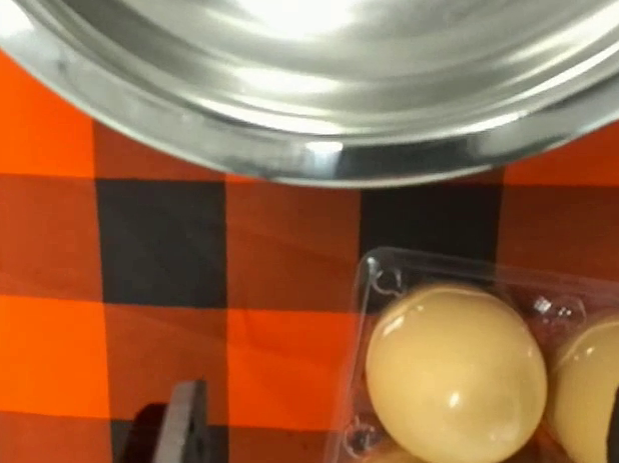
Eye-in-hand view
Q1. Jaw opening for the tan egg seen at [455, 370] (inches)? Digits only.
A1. 1.7

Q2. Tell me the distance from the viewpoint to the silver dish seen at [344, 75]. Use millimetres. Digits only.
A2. 194

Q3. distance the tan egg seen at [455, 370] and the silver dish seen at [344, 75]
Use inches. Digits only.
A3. 3.3

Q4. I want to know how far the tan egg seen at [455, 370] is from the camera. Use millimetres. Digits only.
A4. 174

